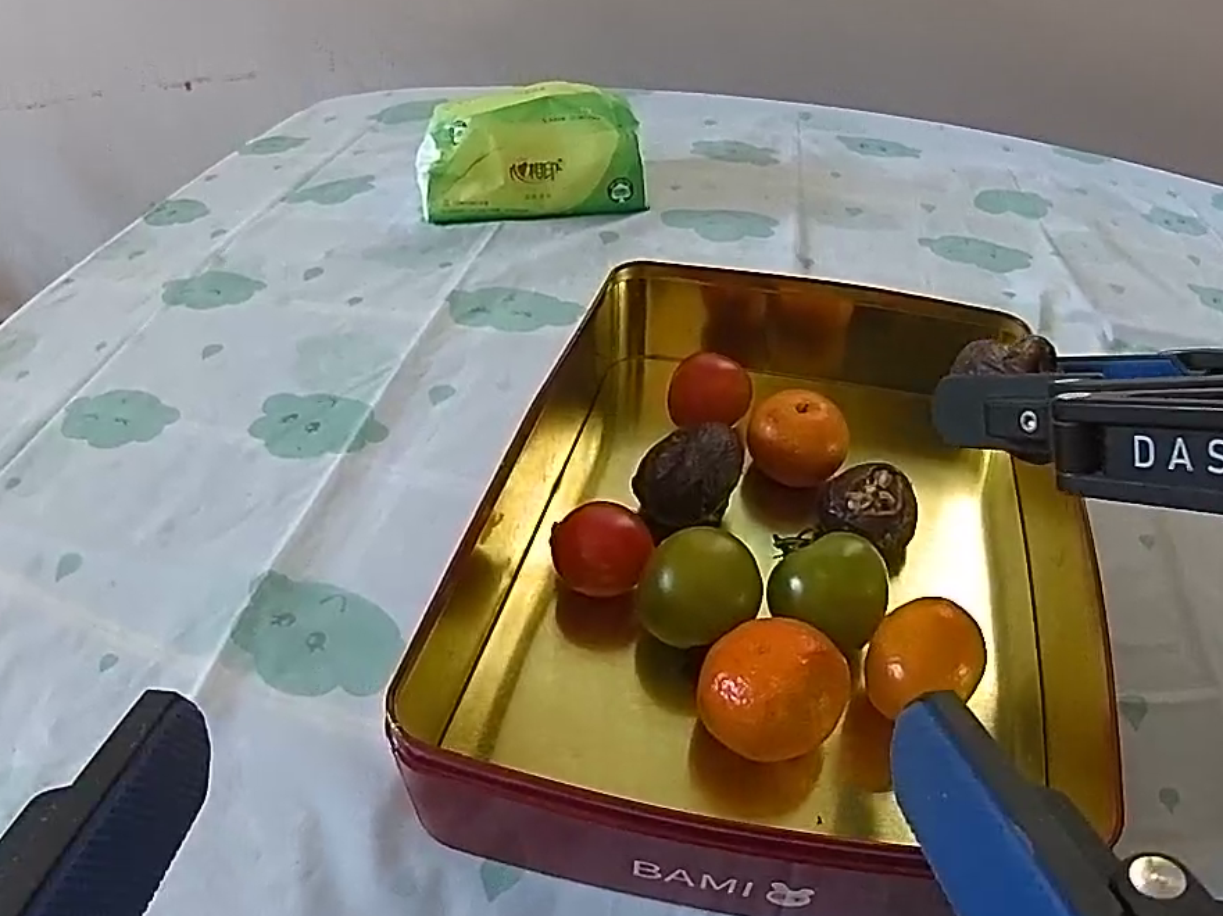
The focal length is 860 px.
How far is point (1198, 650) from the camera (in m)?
0.230
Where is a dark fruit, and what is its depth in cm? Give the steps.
Position in the image: (683, 480)
Opposite edges: (631, 484), (743, 467)
Size in pixels = √((743 - 631)² + (484 - 467)²) = 113 px
Actual size ≈ 3.8 cm
Depth = focal length · actual size / size in pixels = 860 · 3.8 / 113 = 28.9 cm
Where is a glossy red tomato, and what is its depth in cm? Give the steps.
Position in the image: (599, 550)
Opposite edges: (579, 591), (618, 504)
Size in pixels = √((618 - 579)² + (591 - 504)²) = 95 px
Actual size ≈ 3.0 cm
Depth = focal length · actual size / size in pixels = 860 · 3.0 / 95 = 27.2 cm
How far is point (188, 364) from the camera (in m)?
0.400
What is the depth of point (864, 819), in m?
0.205
